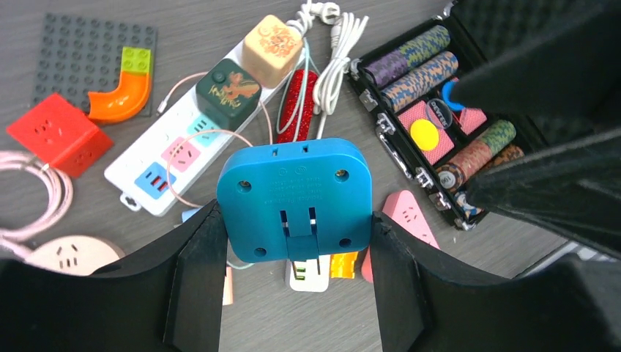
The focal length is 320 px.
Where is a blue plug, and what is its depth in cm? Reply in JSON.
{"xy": [294, 187], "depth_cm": 12.9}
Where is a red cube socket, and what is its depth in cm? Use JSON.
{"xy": [55, 131], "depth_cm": 32.3}
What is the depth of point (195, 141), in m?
0.386
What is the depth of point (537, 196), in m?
0.114
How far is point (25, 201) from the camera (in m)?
0.353
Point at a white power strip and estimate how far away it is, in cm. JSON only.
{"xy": [311, 281], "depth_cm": 38.8}
